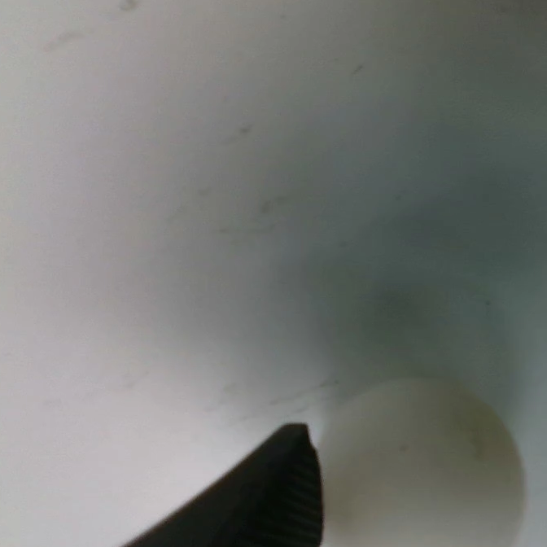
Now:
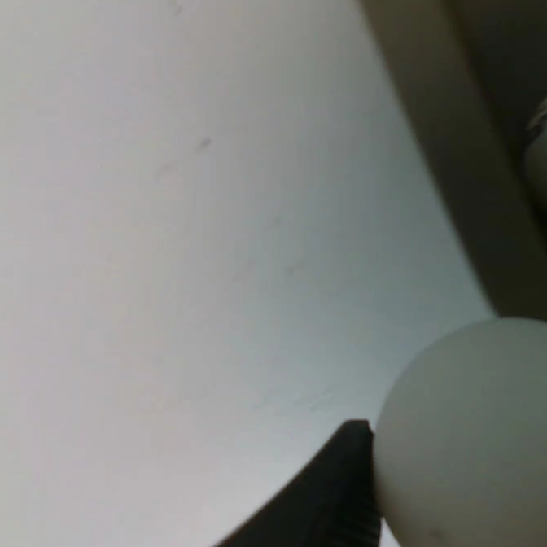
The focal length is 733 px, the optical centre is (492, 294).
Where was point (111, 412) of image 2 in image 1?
[4, 386]
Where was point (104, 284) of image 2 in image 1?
out of view
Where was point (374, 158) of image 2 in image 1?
[426, 14]
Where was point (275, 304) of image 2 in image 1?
[263, 235]
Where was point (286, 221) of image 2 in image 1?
[283, 106]
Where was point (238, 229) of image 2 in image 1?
[208, 112]
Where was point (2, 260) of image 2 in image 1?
out of view
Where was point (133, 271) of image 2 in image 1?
[36, 169]
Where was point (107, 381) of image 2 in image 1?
out of view
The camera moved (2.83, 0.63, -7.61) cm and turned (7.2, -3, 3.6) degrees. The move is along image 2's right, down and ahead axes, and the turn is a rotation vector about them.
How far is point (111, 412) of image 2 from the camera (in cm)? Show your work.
In image 1: (4, 386)
Lens distortion: small
With the camera's turn undone = (4, 386) rotated by (-7.2, 3, -3.6) degrees = (55, 506)
Disparity in y = 506 - 412 = 94 px
Pixels from centre = 506 - 294 = 212 px
Depth = (focal length × move down - pixels from centre × move ahead) / disparity = (733 × 0.63 - 212 × (-7.61)) / 94 = (461.79 - (-1613.32)) / 94 = 2075.11 / 94 = 22.1 cm
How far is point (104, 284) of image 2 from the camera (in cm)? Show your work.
In image 1: out of view, so can't triangulate
Depth ≈ 21.8 cm
